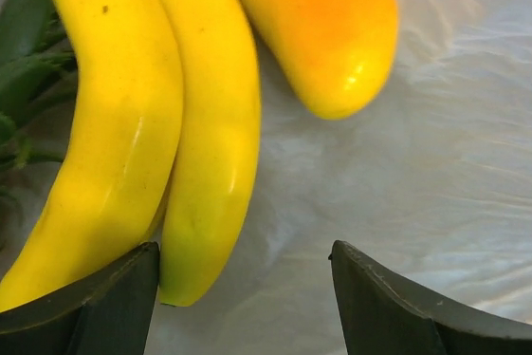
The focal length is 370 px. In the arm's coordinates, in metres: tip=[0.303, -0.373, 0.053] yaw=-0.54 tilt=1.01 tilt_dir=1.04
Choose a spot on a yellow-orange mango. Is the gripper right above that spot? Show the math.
Yellow-orange mango: at (323, 30)
Going straight down, the gripper lands at: (246, 249)
Error right in the image ~ 0.032 m
Error up in the image ~ 0.083 m
Image right, in the arm's axes = (cos(yaw), sin(yaw)) = (cos(-0.54), sin(-0.54)) = (0.858, -0.514)
Image up, in the arm's axes = (-sin(yaw), cos(yaw)) = (0.514, 0.858)
Move = error right * image right + error up * image up = 0.032 * (0.858, -0.514) + 0.083 * (0.514, 0.858) = (0.070, 0.055) m
Goal = tip + move = (0.303, -0.373) + (0.070, 0.055) = (0.373, -0.318) m
Length of the move = sqrt(0.070**2 + 0.055**2) = 0.089 m
Lined up (within 0.02 m)? 0.089 >= 0.02, so no
